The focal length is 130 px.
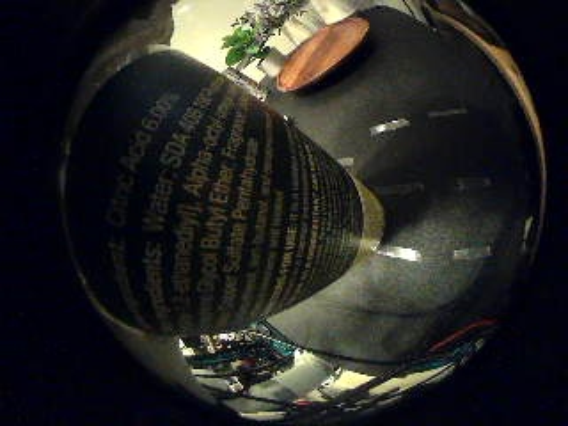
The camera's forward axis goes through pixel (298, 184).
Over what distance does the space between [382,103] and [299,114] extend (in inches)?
6.63

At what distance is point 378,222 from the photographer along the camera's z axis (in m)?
0.107

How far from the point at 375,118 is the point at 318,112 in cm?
10.7

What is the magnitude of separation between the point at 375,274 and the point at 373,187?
9.4 cm

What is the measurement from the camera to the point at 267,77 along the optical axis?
21.12 inches

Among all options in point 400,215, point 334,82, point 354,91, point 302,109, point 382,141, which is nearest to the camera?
point 400,215

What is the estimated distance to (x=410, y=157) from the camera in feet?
0.369

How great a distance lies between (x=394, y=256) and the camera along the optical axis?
102 mm

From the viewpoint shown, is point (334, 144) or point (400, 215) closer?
point (400, 215)

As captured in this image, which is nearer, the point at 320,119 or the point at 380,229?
the point at 380,229

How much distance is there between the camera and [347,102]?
0.185 m

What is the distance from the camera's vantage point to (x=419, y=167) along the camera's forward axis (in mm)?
105

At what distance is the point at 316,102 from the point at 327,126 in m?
0.075

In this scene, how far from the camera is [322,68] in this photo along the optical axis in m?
0.190

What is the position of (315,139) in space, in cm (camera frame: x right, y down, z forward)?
(2.0, -6.7, 21.4)

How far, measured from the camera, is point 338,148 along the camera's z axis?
179 mm

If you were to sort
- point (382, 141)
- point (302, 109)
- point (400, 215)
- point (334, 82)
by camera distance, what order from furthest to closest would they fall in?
point (302, 109) > point (334, 82) > point (382, 141) > point (400, 215)

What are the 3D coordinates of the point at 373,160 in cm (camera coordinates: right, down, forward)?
(8.1, -2.2, 14.1)

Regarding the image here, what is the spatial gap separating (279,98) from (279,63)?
0.151 meters

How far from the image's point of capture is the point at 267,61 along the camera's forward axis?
327mm

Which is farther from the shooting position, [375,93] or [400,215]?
[375,93]

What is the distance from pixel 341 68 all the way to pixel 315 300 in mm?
402

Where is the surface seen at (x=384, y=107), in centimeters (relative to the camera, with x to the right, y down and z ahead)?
(10.5, -9.4, 14.2)
